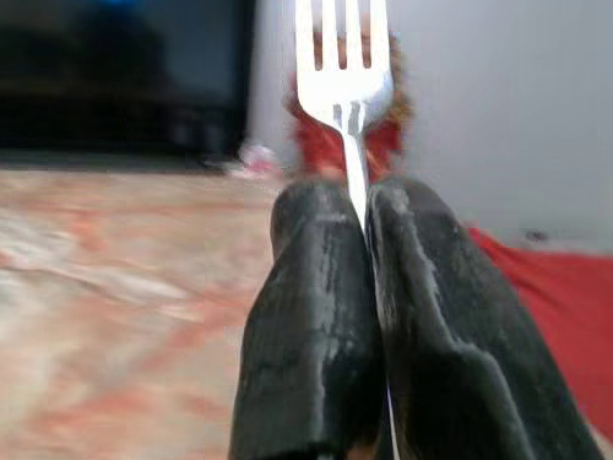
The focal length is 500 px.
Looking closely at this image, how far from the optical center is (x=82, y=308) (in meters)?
0.421

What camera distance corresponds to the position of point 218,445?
1.003ft

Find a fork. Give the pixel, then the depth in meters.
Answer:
(346,93), 0.117 meters

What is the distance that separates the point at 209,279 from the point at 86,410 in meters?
0.191

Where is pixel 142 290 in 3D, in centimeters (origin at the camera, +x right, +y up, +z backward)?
(-15.3, -5.5, -45.7)

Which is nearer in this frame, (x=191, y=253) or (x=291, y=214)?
(x=291, y=214)

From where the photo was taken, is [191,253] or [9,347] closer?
[9,347]

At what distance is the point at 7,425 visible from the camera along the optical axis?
0.298 meters

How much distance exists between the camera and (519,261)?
0.842m

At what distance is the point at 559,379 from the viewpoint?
65 mm

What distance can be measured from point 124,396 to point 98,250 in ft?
0.749

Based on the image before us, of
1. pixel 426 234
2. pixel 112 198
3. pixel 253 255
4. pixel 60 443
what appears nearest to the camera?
pixel 426 234

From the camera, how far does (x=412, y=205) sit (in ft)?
0.260

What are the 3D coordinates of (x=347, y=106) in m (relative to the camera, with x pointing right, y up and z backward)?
(0.010, 0.030, -0.116)

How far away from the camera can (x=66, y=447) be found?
0.950 ft

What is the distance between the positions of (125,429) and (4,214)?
1.352 ft

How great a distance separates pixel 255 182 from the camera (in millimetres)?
862

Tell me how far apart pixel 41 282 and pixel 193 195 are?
0.368 m
